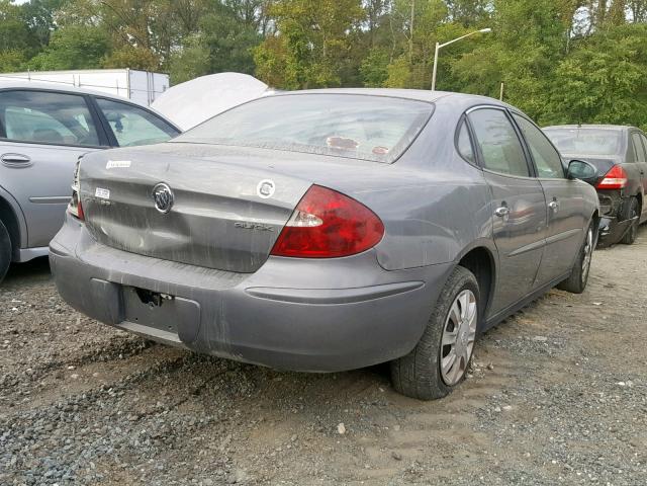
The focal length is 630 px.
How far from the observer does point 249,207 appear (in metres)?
2.38

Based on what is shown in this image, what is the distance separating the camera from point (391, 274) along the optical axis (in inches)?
96.6

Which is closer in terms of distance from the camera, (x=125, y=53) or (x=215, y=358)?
(x=215, y=358)

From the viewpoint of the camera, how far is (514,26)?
93.5ft

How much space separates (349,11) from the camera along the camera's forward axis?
49344 millimetres

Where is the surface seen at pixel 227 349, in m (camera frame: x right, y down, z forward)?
(-0.37, 0.41, 2.42)

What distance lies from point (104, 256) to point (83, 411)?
27.0 inches

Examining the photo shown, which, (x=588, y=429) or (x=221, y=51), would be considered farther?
(x=221, y=51)

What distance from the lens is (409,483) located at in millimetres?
2359

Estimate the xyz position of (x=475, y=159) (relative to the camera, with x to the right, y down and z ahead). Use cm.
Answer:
(79, -43, 325)

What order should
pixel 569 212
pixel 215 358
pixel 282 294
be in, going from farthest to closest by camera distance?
pixel 569 212 > pixel 215 358 > pixel 282 294

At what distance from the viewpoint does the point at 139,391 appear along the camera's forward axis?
9.70 feet

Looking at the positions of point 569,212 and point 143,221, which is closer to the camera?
point 143,221

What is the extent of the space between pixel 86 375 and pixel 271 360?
1.23 metres

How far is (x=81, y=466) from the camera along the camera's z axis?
7.66 feet

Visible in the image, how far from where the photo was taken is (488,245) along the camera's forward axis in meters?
3.14

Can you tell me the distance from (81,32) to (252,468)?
6999cm

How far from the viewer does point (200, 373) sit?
10.4ft

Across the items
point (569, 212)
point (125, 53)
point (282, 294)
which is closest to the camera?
point (282, 294)

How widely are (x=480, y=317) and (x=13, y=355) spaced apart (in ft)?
8.18

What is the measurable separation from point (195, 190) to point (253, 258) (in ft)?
1.19

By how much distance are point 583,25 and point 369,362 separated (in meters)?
31.0

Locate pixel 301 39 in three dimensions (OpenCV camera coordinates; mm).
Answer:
(-1702, -15868, 49062)
